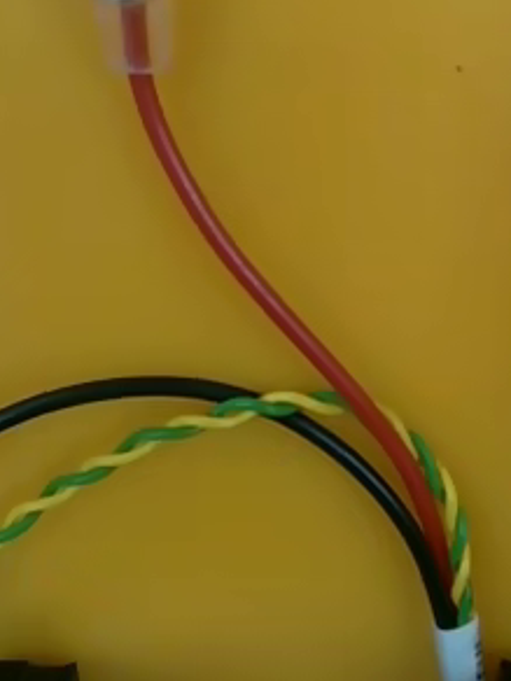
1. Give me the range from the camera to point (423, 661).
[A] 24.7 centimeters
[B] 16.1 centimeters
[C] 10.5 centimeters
[C]
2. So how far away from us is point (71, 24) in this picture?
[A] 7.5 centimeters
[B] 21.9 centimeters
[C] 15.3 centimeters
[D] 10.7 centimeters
[A]
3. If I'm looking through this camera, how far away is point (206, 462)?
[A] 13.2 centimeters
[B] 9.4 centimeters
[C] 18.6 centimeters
[B]
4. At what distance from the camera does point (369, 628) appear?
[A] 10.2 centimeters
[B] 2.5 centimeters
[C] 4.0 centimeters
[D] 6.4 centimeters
[A]
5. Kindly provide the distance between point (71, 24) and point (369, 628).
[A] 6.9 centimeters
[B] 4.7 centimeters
[A]
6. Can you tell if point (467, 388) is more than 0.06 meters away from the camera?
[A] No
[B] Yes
[B]
